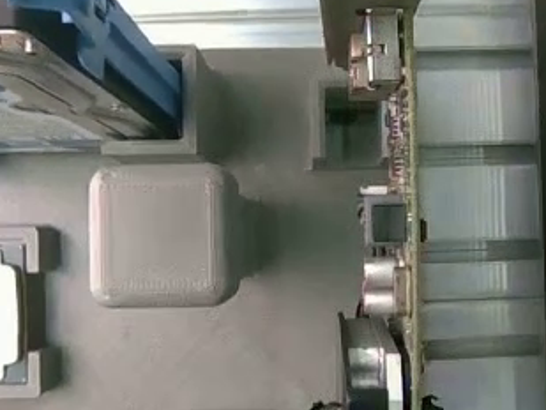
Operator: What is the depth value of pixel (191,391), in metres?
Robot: 0.283 m
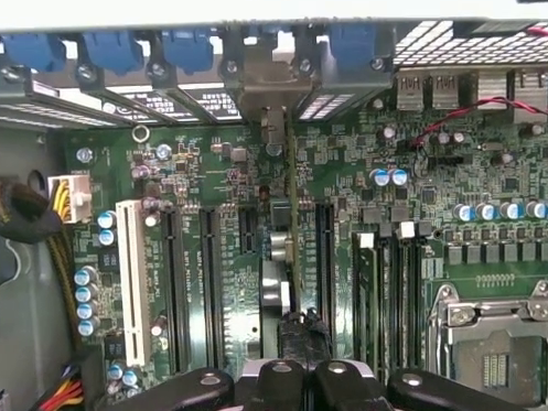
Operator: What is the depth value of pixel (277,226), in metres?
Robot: 0.181 m
